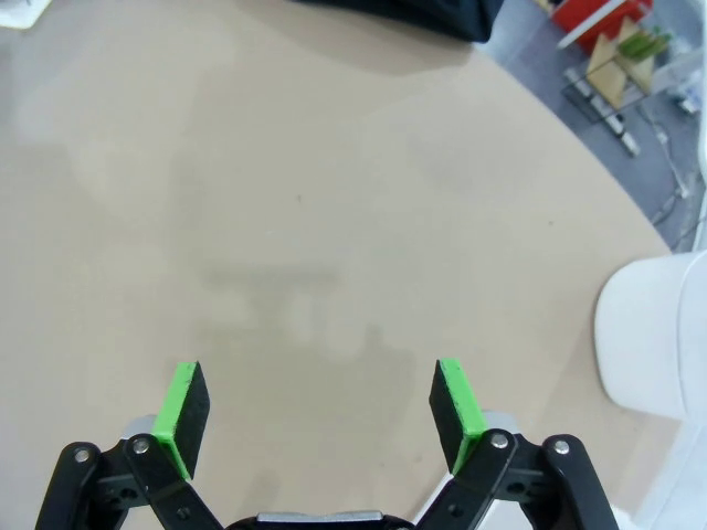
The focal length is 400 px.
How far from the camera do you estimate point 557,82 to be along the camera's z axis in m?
1.450

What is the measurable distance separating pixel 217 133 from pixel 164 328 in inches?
5.15

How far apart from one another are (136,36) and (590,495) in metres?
0.359

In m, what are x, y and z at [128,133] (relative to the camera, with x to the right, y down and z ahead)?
(-0.152, -0.096, 0.232)

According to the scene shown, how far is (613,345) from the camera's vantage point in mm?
275

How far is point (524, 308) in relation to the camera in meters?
0.284

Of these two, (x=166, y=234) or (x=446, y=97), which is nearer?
(x=166, y=234)

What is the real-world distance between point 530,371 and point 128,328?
0.286m

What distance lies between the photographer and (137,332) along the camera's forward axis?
0.226 metres

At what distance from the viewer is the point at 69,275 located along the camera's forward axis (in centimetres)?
21.8

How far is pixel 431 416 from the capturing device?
0.263 m

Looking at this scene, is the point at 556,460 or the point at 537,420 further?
the point at 537,420

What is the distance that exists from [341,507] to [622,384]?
9.56 inches

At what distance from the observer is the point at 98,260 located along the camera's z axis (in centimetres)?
22.3

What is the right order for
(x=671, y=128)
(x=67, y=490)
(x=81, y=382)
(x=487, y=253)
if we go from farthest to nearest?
(x=671, y=128) → (x=487, y=253) → (x=81, y=382) → (x=67, y=490)

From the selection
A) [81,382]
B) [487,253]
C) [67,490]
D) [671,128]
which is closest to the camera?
[67,490]

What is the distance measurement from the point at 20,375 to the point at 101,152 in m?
0.166

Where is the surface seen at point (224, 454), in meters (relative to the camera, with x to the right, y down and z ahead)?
(-0.083, 0.115, 0.233)

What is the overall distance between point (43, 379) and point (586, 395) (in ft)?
1.372

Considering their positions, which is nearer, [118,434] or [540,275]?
[118,434]

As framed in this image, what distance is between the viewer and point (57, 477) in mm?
72

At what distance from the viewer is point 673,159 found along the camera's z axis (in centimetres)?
160.5

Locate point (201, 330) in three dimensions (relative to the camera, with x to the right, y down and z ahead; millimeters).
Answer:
(-94, 35, 236)
